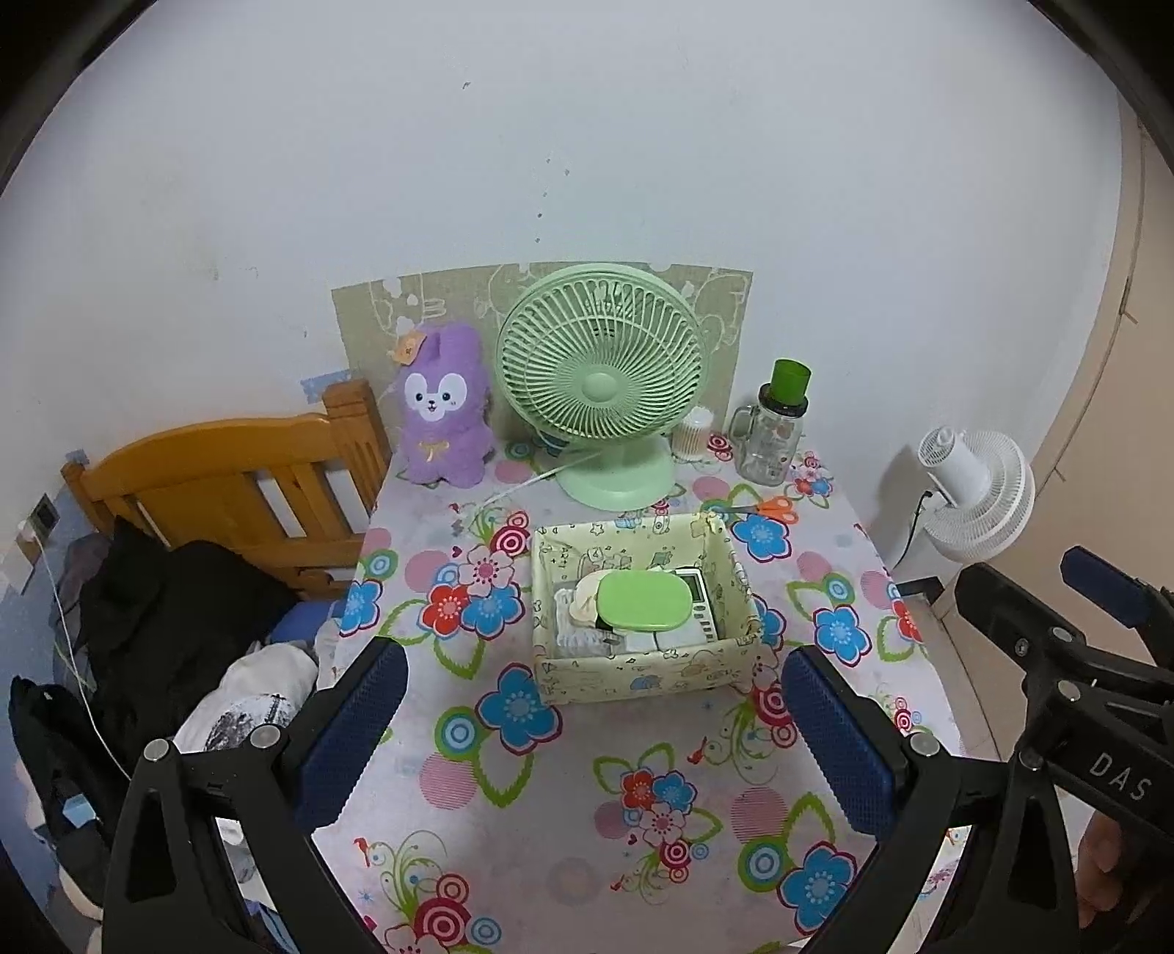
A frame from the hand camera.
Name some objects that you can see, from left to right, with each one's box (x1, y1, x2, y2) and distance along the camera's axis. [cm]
white cloth: [173, 643, 318, 909], 52.8 cm
purple plush toy: [393, 324, 494, 488], 56.0 cm
green desk fan: [496, 264, 707, 511], 40.4 cm
fabric storage basket: [531, 511, 762, 704], 47.1 cm
green plastic container: [597, 570, 692, 633], 42.8 cm
white ribbed bottle: [671, 406, 714, 461], 66.0 cm
glass jar: [729, 384, 808, 487], 59.2 cm

